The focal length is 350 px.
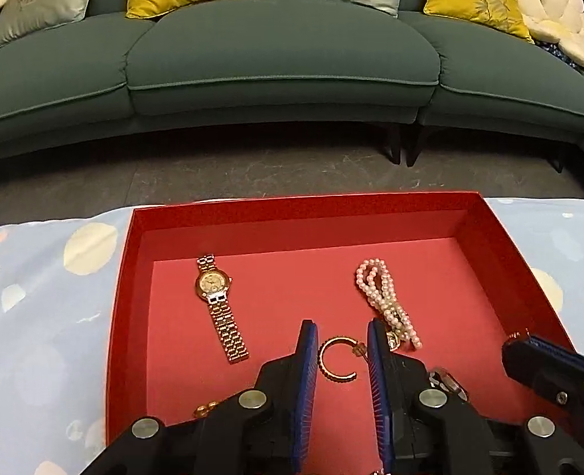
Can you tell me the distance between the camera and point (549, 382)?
0.324 feet

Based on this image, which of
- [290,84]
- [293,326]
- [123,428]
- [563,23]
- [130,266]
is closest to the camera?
[123,428]

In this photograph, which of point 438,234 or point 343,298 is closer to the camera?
point 343,298

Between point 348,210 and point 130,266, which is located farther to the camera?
point 348,210

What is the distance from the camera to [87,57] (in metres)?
0.61

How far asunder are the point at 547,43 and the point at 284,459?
4.699 feet

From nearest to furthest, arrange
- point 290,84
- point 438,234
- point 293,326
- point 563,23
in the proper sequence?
point 293,326 → point 438,234 → point 290,84 → point 563,23

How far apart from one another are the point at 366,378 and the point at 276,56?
650 mm

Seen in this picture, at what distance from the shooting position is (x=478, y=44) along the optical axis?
754 millimetres

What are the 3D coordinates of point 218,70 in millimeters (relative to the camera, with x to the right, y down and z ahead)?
(-156, -332, 646)

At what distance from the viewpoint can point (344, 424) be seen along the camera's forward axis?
16.9 centimetres

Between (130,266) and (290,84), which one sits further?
(290,84)

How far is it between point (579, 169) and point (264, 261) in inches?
59.11

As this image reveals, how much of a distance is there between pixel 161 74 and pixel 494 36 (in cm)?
92.1

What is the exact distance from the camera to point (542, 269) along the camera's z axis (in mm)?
246

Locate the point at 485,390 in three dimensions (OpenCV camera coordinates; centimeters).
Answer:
(11.5, 9.4, 17.8)

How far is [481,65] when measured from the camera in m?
0.71

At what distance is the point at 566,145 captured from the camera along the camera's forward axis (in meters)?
1.12

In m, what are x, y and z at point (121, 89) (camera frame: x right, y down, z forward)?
(-0.373, -0.308, 0.644)

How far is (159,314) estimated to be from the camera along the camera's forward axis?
0.682ft

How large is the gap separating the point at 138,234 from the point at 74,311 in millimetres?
74

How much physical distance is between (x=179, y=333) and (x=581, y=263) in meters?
0.35

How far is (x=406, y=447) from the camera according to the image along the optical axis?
0.06 metres
